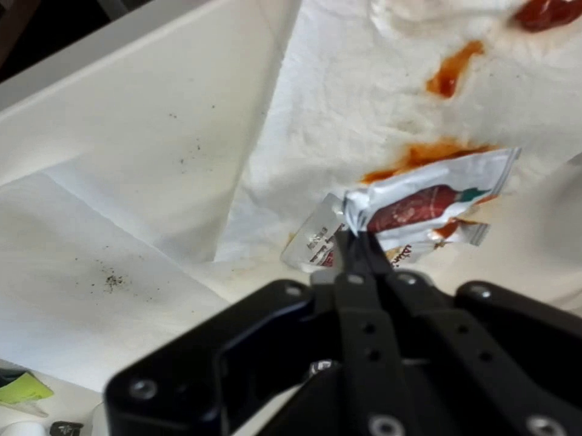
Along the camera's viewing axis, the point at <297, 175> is 25.4 centimetres out.
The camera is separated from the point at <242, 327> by 10.4 centimetres.
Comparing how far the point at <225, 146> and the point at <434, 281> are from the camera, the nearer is the point at <225, 146>.
